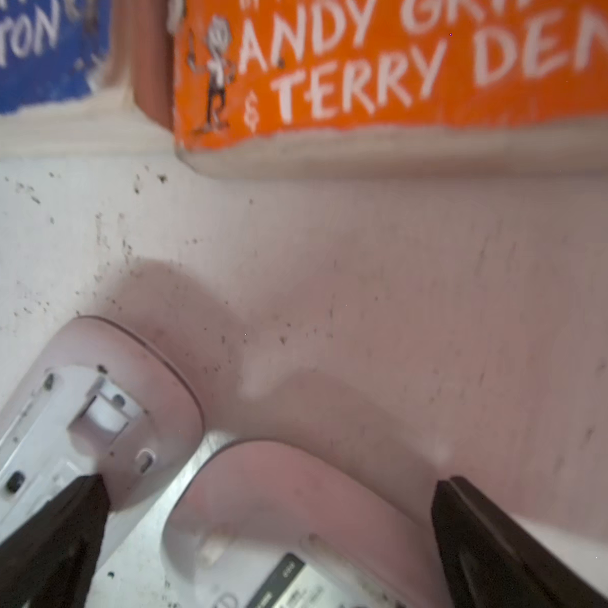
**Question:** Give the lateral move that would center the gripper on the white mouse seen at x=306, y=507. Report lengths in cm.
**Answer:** Right: 0.7 cm.

